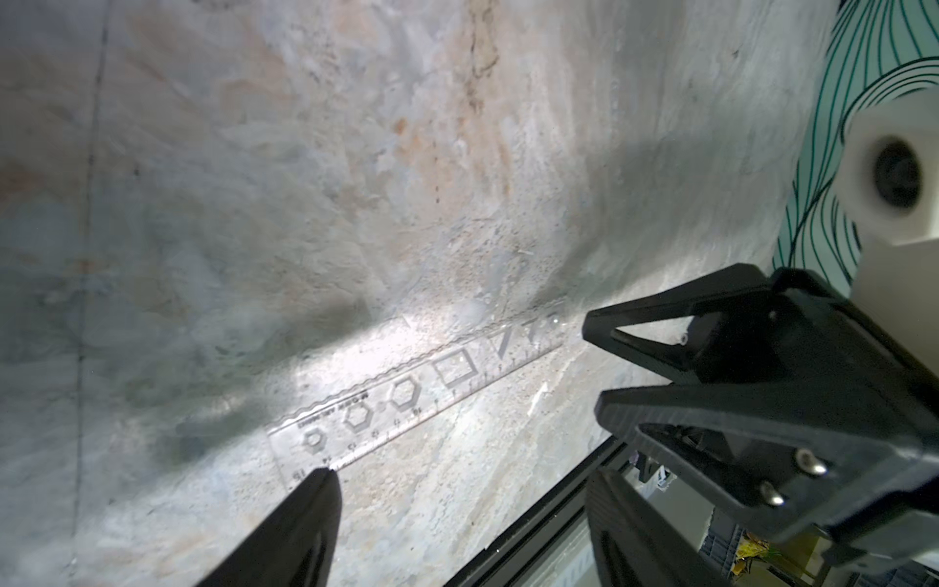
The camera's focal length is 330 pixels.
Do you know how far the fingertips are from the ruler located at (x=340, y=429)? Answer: 59 mm.
